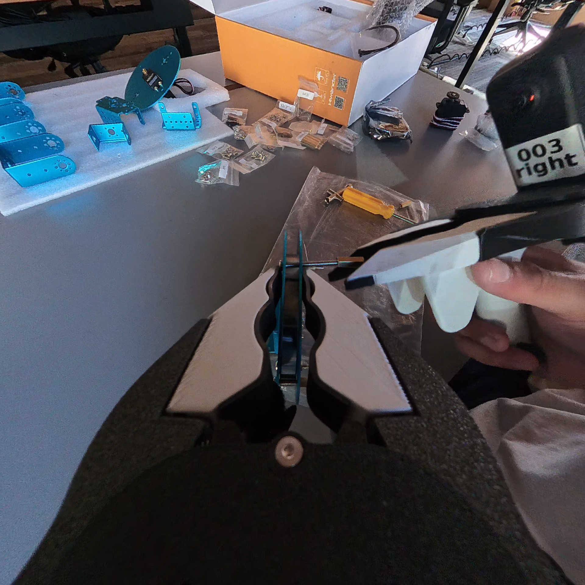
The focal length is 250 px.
how far is it pixel (x=313, y=5) to pixel (x=253, y=54)
(in millimetres) Tell me briefly.
Measured in 3D, the distance from pixel (x=313, y=5) to pixel (x=253, y=54) is 290 millimeters.
Is pixel (x=122, y=340) set back farther from the camera than pixel (x=544, y=79)?
yes
Guess how far pixel (x=313, y=5) is from the lens. (in millimetres) Tell me briefly.
The camera is separated from pixel (x=313, y=5) by 554 millimeters.
How far off is pixel (x=76, y=45) from whoever took this picture in millimetres? Tell me briefly.
Pixel (x=76, y=45) has a depth from the camera of 1283 millimeters.
